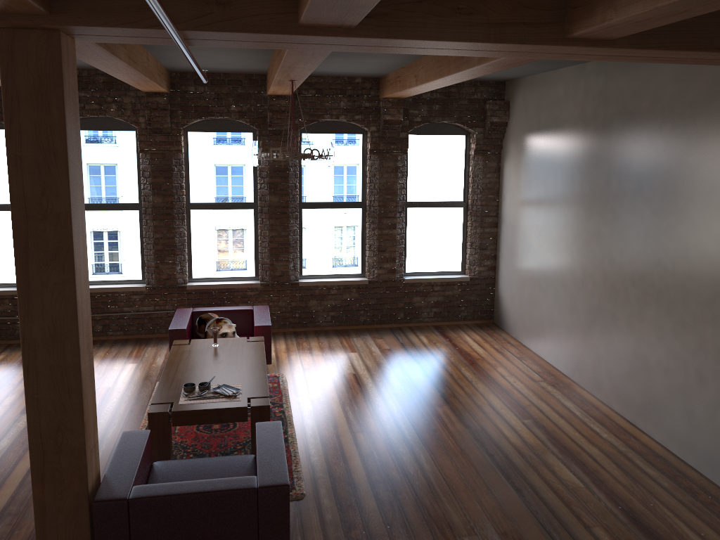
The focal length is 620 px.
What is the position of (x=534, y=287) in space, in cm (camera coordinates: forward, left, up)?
(770, -216, -57)

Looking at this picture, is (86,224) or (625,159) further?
(86,224)

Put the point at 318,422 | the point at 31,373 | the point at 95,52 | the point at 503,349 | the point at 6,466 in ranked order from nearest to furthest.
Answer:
the point at 31,373, the point at 95,52, the point at 6,466, the point at 318,422, the point at 503,349

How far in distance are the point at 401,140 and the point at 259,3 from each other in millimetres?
5285

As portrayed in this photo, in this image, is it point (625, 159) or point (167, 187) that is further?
point (167, 187)

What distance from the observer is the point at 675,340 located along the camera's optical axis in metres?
5.18

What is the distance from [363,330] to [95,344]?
346 centimetres

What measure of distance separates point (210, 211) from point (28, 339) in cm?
501

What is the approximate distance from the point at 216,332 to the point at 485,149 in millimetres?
4541

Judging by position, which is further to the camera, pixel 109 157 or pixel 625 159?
pixel 109 157

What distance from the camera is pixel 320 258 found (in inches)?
338

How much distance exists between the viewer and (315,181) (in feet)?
27.7

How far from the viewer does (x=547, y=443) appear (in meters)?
5.37

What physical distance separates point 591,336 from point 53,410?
200 inches

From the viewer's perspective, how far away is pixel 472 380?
680 cm

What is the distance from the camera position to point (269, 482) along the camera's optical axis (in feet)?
11.8

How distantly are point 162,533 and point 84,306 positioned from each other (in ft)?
4.41

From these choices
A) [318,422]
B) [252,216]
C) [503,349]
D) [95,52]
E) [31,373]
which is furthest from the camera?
[252,216]

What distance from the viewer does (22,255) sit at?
3.23 meters

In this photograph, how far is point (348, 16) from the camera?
292 centimetres

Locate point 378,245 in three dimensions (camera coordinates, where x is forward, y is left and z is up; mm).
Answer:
(8527, -255, -62)

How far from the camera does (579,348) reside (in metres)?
6.68

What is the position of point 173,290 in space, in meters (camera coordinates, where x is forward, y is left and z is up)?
(8.12, 2.43, -0.64)
